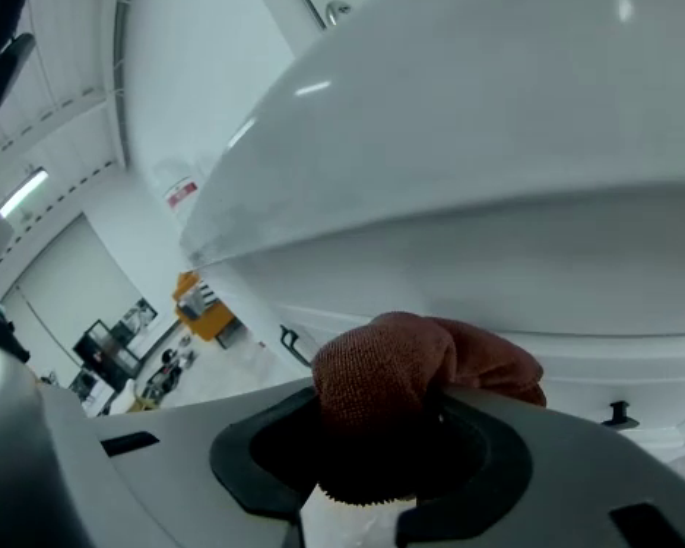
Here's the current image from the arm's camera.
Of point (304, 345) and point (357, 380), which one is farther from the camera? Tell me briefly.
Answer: Point (304, 345) lies farther out.
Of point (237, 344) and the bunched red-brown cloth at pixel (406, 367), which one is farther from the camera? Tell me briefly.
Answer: Point (237, 344) lies farther out.
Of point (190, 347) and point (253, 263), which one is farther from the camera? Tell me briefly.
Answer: Point (190, 347) lies farther out.
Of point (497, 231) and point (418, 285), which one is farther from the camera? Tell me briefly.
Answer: Point (418, 285) lies farther out.
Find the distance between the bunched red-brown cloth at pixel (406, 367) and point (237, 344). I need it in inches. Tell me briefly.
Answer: Just about 74.8 inches.
